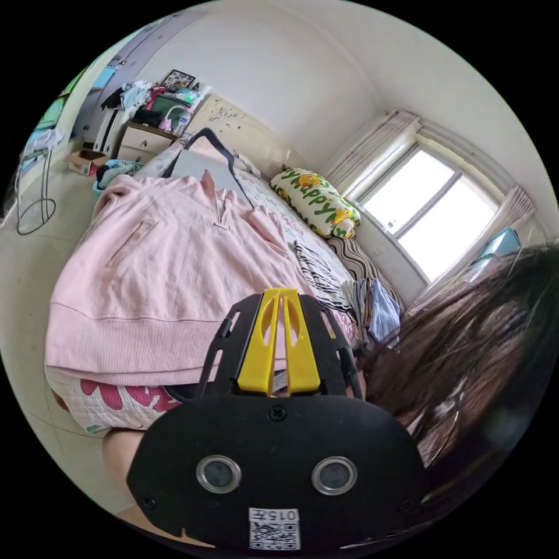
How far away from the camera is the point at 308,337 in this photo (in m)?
0.082

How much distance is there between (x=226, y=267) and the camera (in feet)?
1.169

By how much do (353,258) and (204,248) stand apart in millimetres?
1373

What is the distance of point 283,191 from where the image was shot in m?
1.610

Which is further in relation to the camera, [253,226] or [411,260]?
[411,260]

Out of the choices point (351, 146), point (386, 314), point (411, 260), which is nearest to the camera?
point (386, 314)

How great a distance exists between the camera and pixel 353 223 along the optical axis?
150.8 centimetres

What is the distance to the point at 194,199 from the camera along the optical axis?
45.0cm

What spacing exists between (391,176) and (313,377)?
2595 mm

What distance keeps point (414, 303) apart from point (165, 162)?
2.027 meters

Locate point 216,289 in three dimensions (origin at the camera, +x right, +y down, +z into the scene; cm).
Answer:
(-12.7, 0.8, 29.9)

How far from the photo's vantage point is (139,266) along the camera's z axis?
0.201m

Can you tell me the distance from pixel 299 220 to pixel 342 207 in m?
0.444

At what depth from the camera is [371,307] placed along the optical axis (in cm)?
76.1

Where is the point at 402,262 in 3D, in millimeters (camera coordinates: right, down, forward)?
(1221, -228, 1402)

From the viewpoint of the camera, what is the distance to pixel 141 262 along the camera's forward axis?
20.7cm

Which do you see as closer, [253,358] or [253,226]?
[253,358]

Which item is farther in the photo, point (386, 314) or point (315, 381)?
point (386, 314)

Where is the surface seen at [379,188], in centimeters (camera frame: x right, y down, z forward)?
(129.6, -128.8, 172.4)

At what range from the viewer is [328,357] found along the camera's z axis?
71 mm

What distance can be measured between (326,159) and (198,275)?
2678mm

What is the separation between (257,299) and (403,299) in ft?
5.592

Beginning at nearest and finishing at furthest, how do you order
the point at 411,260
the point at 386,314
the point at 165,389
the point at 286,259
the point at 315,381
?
the point at 315,381, the point at 165,389, the point at 286,259, the point at 386,314, the point at 411,260
